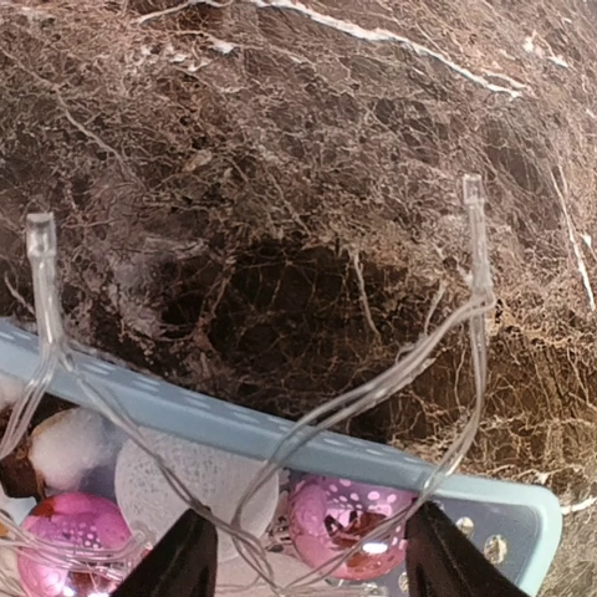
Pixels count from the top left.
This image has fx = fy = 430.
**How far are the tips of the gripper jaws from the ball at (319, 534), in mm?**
My estimate: 36 millimeters.

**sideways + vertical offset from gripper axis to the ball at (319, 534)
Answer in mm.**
It's 3 millimeters to the right and 30 millimeters down in the gripper's frame.

